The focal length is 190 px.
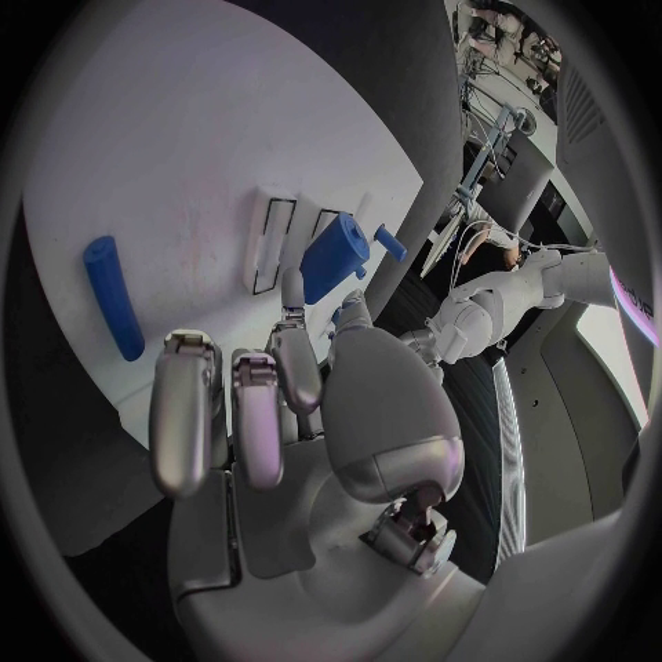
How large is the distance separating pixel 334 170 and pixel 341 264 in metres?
0.060

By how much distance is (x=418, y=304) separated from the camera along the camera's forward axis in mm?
2133

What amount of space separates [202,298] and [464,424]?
2.229 m

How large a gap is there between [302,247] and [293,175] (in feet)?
0.128

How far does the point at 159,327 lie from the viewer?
0.085 m

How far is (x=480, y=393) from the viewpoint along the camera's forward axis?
71.53 inches

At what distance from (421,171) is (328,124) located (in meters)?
0.214

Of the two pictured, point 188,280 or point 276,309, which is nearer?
point 188,280

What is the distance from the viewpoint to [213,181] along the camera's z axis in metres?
0.067

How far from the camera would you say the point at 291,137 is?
0.261 feet

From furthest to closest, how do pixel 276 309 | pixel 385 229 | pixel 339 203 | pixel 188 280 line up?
pixel 385 229 → pixel 276 309 → pixel 339 203 → pixel 188 280

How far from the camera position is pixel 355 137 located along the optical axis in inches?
4.19

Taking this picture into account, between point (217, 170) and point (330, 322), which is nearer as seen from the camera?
point (217, 170)

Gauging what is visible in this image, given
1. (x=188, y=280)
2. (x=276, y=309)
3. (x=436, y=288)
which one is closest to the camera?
(x=188, y=280)

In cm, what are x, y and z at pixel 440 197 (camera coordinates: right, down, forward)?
(29.8, -27.4, 38.2)

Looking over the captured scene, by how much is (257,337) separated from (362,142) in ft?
0.546

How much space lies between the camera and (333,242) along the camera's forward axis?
10.7cm

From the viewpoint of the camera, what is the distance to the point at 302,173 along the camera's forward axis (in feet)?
0.328

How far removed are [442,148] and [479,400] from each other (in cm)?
246.4

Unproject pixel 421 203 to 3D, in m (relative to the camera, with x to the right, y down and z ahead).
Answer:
(0.187, -0.198, 0.303)

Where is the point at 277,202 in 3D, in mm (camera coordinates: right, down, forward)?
(-25, -54, 88)

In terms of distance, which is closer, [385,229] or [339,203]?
[339,203]

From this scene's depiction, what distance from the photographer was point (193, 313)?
102 mm
